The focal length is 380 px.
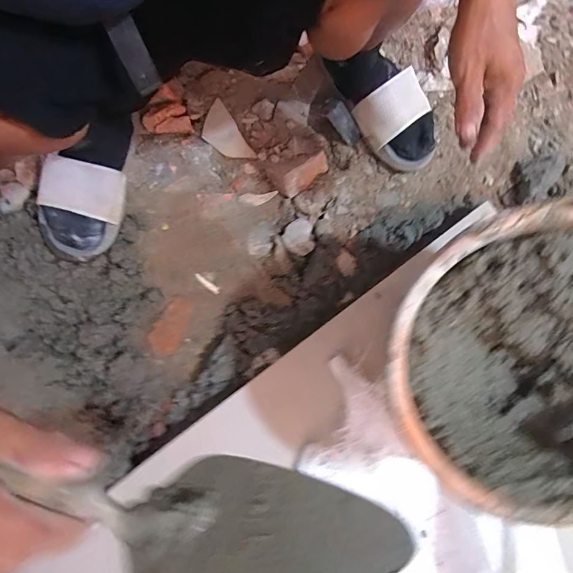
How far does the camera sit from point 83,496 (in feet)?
0.70

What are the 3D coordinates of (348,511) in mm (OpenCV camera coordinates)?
(36, 131, 220)

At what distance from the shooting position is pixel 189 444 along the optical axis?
442mm

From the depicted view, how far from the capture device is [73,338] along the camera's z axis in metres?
0.54

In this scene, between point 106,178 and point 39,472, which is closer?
point 39,472

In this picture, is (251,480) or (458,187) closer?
(251,480)

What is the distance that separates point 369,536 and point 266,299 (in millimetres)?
379

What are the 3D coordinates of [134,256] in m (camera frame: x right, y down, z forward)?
(-0.223, -0.045, 0.568)

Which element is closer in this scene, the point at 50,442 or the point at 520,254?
the point at 50,442

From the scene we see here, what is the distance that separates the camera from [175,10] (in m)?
0.40

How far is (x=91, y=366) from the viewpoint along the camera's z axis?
0.53 metres

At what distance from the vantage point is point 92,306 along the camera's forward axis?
54.8 cm

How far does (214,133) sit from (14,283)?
1.183 feet

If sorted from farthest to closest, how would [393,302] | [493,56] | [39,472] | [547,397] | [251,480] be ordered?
1. [393,302]
2. [547,397]
3. [493,56]
4. [251,480]
5. [39,472]

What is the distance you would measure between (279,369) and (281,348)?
32 mm

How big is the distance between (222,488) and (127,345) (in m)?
0.37

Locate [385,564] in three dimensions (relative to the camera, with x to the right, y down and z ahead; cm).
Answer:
(5.3, 14.7, 20.0)

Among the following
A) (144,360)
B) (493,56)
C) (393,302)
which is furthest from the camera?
(144,360)

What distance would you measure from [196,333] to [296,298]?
0.15 m

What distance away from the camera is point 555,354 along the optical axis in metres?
0.35

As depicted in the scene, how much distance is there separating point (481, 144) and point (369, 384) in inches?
11.75

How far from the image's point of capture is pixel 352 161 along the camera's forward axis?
604 millimetres

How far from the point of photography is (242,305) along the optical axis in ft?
1.85
